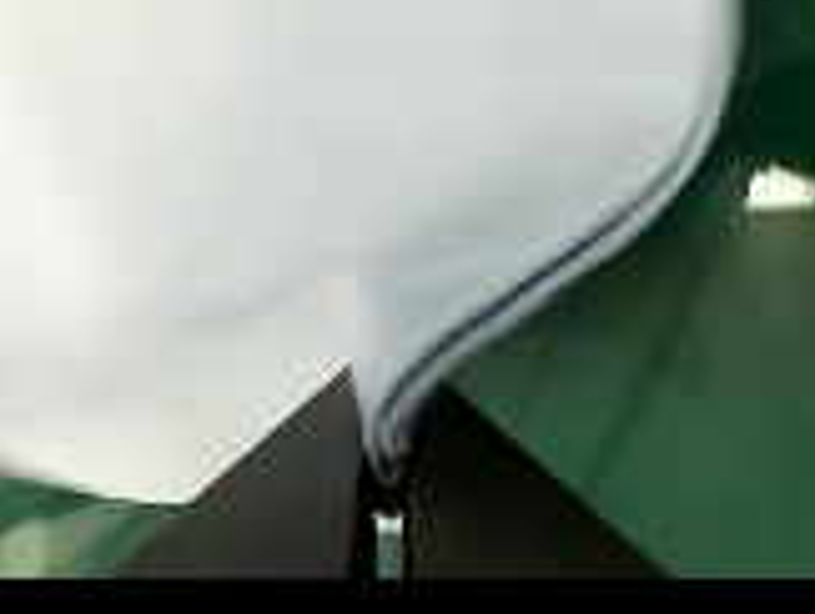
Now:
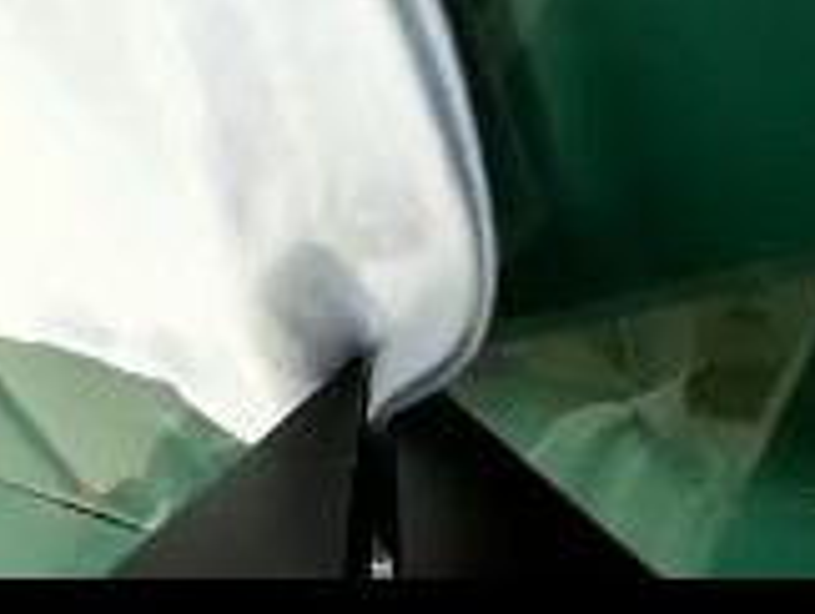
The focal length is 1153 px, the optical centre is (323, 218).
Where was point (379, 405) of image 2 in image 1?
on the gripper
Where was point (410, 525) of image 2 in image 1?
on the gripper
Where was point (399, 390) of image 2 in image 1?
on the gripper
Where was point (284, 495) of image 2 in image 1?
on the gripper
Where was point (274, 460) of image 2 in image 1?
on the gripper
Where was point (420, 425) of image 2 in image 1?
on the gripper
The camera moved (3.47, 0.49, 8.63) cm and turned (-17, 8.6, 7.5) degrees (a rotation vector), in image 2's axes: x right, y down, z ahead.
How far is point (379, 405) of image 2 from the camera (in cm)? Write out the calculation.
Match in image 1: it moves with the camera, so can't triangulate
Estimated depth ≈ 14.8 cm
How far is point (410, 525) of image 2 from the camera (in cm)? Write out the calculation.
Match in image 1: it moves with the camera, so can't triangulate
Estimated depth ≈ 12.2 cm
